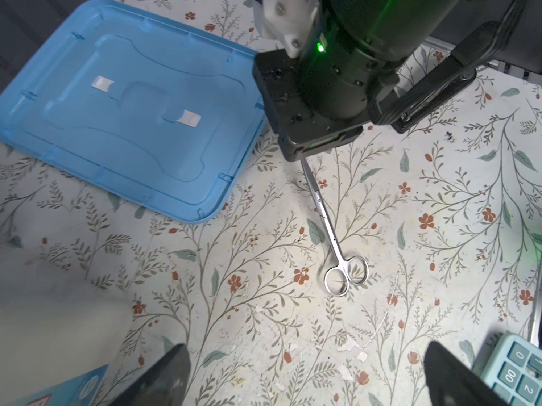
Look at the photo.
In the photo, the scissors is found to the right of the gripper.
Counting only the direction the gripper points, the scissors is ahead of the jaw tips by 16.5 cm.
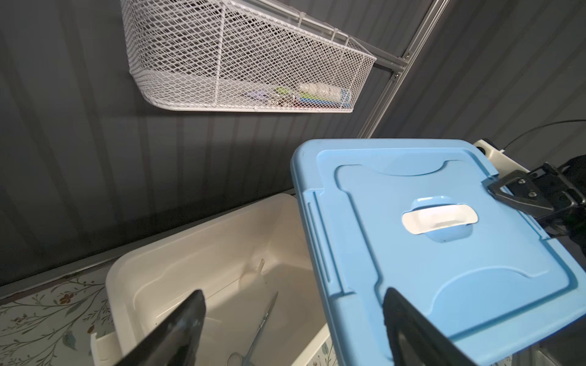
In the photo, the white bin near (204, 257) is found to the left of the gripper.
Counting only the direction the gripper points, the white bin near (204, 257) is ahead of the jaw tips by 21.9 cm.
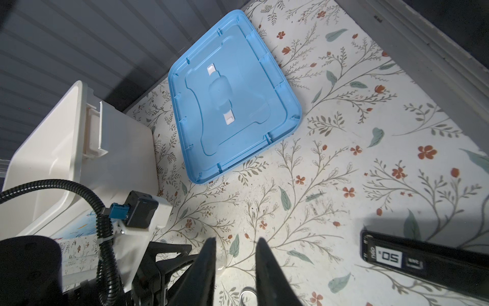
Counting only the direction the gripper points, the blue lid is ahead of the jaw tips by 28.1 cm.
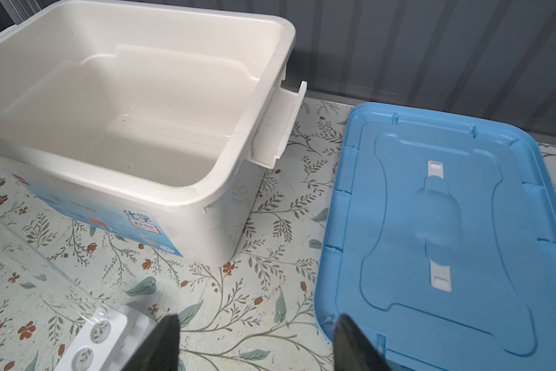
Counting only the direction the gripper points, the blue lid is ahead of the jaw tips by 16.0 cm.
